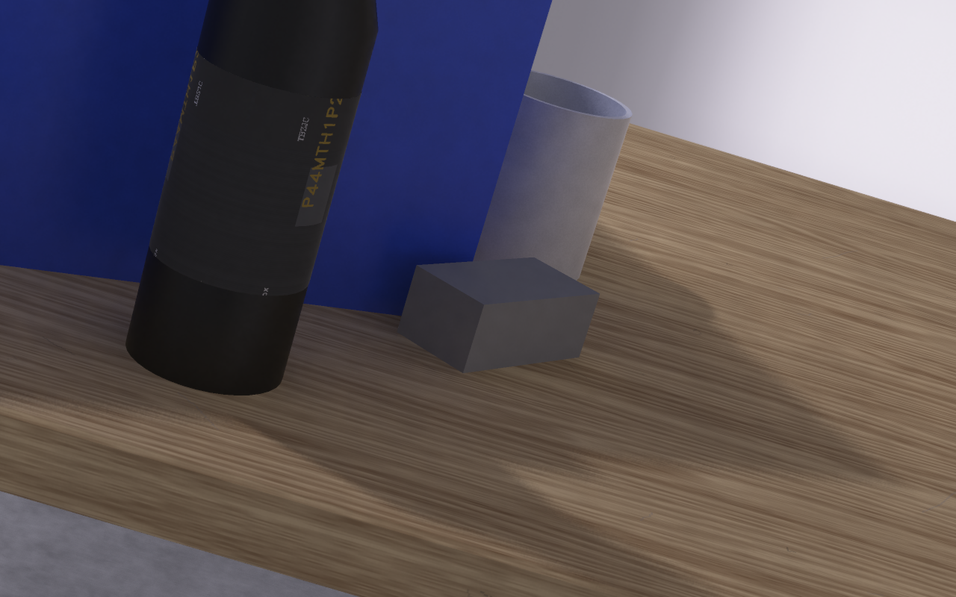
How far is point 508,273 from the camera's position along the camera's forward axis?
0.789m

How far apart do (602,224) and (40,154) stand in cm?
40.5

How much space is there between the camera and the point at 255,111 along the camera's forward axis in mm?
625

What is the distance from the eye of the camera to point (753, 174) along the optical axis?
126.9 centimetres

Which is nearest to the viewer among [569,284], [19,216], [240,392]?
[240,392]

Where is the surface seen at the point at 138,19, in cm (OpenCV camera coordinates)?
(-12.9, -10.7, 69.7)

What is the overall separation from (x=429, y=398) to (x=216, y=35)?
171 mm

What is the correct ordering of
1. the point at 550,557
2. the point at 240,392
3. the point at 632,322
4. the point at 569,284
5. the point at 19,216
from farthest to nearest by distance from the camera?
the point at 632,322, the point at 569,284, the point at 19,216, the point at 240,392, the point at 550,557

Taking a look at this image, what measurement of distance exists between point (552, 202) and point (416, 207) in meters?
0.122

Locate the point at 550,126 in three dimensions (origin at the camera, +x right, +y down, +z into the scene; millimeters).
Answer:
(35, -82, 867)

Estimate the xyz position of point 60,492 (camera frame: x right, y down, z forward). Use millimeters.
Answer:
(-139, 64, 607)

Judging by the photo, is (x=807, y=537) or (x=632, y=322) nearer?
(x=807, y=537)

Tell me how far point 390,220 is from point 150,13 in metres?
0.138

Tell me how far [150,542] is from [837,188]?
1.282 m

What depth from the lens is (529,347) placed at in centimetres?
77.8

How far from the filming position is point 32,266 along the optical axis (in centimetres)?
72.1

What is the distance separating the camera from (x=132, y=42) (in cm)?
69.9

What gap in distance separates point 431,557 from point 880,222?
2.334 feet

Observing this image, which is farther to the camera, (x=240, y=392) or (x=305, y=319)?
(x=305, y=319)

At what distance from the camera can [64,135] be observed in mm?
704

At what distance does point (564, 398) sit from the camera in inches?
29.80

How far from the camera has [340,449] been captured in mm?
646
